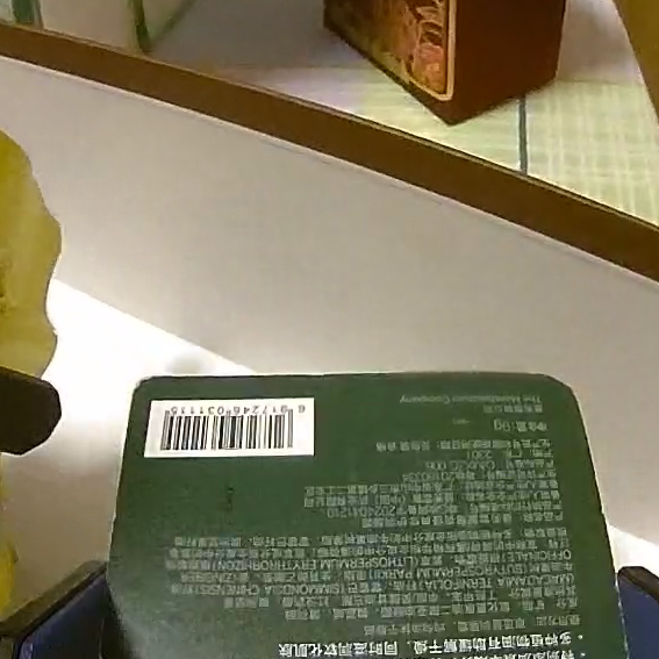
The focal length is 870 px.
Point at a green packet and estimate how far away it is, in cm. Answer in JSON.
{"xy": [364, 591], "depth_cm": 11.1}
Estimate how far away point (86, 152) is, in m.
0.246
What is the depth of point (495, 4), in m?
0.332
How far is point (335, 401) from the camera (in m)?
0.128
